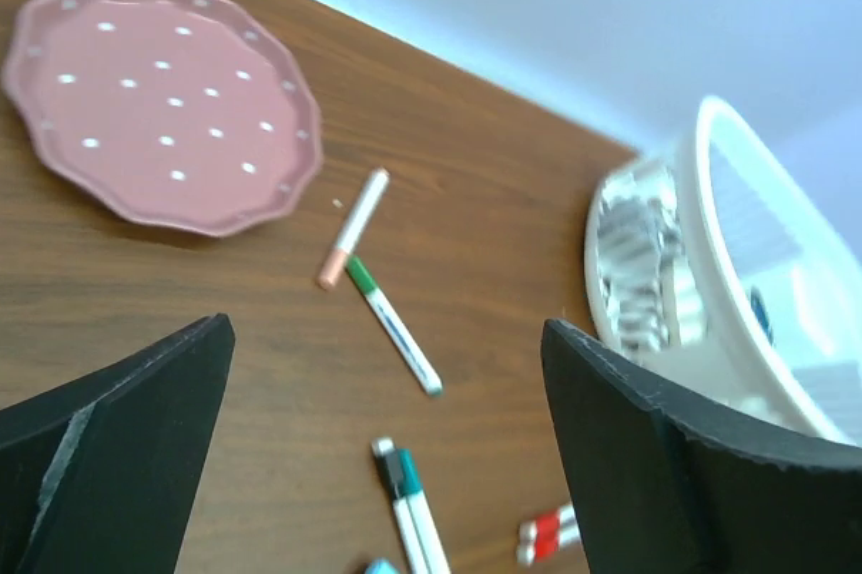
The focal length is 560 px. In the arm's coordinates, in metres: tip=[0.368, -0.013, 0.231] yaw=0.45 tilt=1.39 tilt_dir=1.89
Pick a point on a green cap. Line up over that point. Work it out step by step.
Green cap: at (361, 277)
Spot straight below the gripper: (173, 439)
Offset right in the picture: about 0.111 m
Offset up in the picture: about 0.125 m
Picture right, in the arm's axes = (cos(yaw), sin(yaw)) = (cos(0.45), sin(0.45)) = (0.900, 0.435)
Picture up, in the arm's axes = (-sin(yaw), cos(yaw)) = (-0.435, 0.900)
Move = offset right * picture right + offset up * picture up = 0.111 * (0.900, 0.435) + 0.125 * (-0.435, 0.900) = (0.046, 0.161) m
Goal = tip + move = (0.368, -0.013) + (0.046, 0.161) = (0.414, 0.148) m
Distance to move = sqrt(0.046^2 + 0.161^2) = 0.167 m
Lined up before moving (within 0.02 m)? 0.167 >= 0.02, so no
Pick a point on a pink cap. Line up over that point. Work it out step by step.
Pink cap: at (332, 269)
Spot straight below the gripper: (173, 439)
Offset right in the picture: about 0.086 m
Offset up in the picture: about 0.124 m
Picture right, in the arm's axes = (cos(yaw), sin(yaw)) = (cos(0.45), sin(0.45)) = (0.900, 0.435)
Picture up, in the arm's axes = (-sin(yaw), cos(yaw)) = (-0.435, 0.900)
Move = offset right * picture right + offset up * picture up = 0.086 * (0.900, 0.435) + 0.124 * (-0.435, 0.900) = (0.023, 0.149) m
Goal = tip + move = (0.368, -0.013) + (0.023, 0.149) = (0.391, 0.136) m
Distance to move = sqrt(0.023^2 + 0.149^2) = 0.151 m
Lined up before moving (within 0.02 m)? 0.151 >= 0.02, so no
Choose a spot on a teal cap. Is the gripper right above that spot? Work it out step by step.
Teal cap: at (406, 472)
Spot straight below the gripper: (173, 439)
Offset right in the picture: about 0.154 m
Offset up in the picture: about -0.008 m
Picture right, in the arm's axes = (cos(yaw), sin(yaw)) = (cos(0.45), sin(0.45)) = (0.900, 0.435)
Picture up, in the arm's axes = (-sin(yaw), cos(yaw)) = (-0.435, 0.900)
Move = offset right * picture right + offset up * picture up = 0.154 * (0.900, 0.435) + (-0.008) * (-0.435, 0.900) = (0.142, 0.060) m
Goal = tip + move = (0.368, -0.013) + (0.142, 0.060) = (0.510, 0.047) m
Distance to move = sqrt(0.142^2 + 0.060^2) = 0.154 m
Lined up (within 0.02 m)? 0.154 >= 0.02, so no
